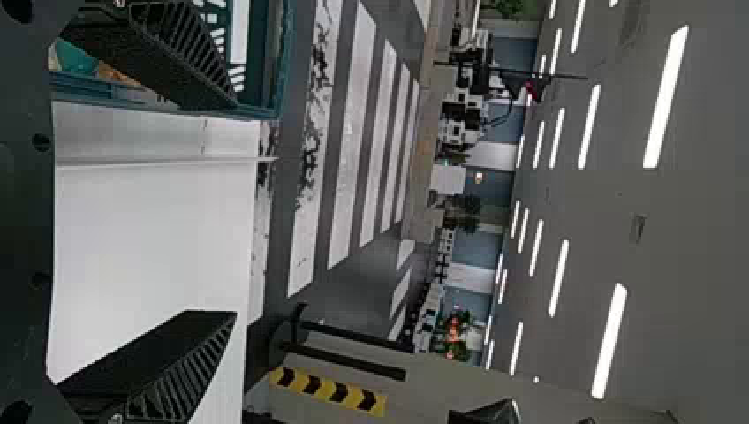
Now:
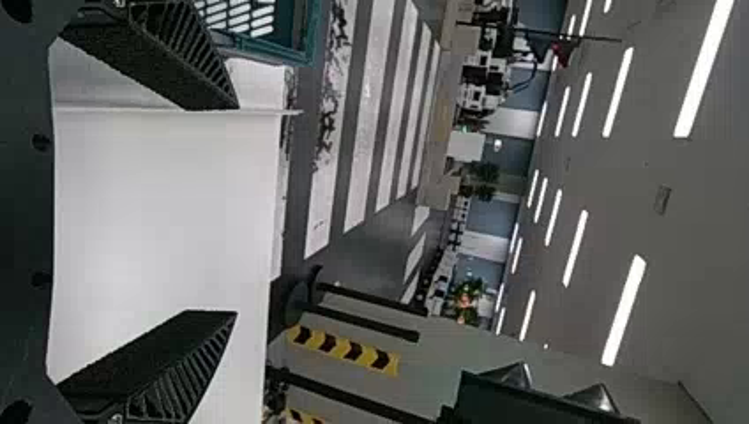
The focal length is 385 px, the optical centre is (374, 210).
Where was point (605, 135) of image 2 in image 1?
[580, 166]
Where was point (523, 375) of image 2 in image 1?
[512, 412]
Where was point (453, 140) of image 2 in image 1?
[435, 174]
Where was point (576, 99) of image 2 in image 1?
[551, 133]
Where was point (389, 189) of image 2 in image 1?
[373, 224]
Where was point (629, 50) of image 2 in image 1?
[596, 87]
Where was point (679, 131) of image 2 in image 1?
[647, 162]
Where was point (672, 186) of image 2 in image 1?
[646, 215]
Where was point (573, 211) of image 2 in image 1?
[554, 240]
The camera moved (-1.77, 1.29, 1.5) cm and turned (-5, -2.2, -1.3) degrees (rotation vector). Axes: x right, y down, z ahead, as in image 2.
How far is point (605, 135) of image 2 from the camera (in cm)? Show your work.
Match in image 1: (580, 166)
Lens distortion: small
Without the rotation = (580, 166) rotated by (5, 2.2, 1.3) degrees = (604, 135)
Shift in x = 604 - 605 = -1 px, too small to triangulate
Depth by eye ≈ 576.5 cm
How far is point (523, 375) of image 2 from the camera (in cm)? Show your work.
Match in image 1: (512, 412)
Lens distortion: small
Without the rotation = (512, 412) rotated by (5, 2.2, 1.3) degrees = (519, 376)
Shift in x = 519 - 523 = -4 px, too small to triangulate
Depth by eye ≈ 179.2 cm
